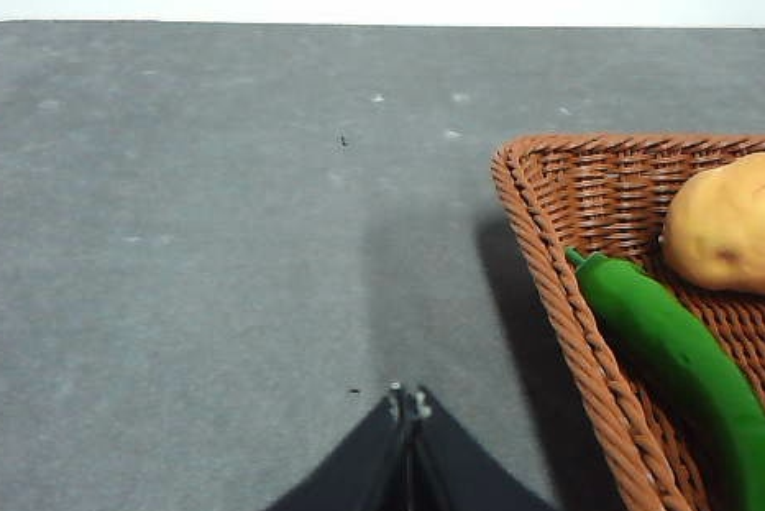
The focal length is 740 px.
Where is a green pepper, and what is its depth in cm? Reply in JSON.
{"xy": [685, 383], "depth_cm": 26.6}
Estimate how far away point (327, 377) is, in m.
0.306
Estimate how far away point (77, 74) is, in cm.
58.4
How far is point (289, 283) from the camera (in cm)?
36.2
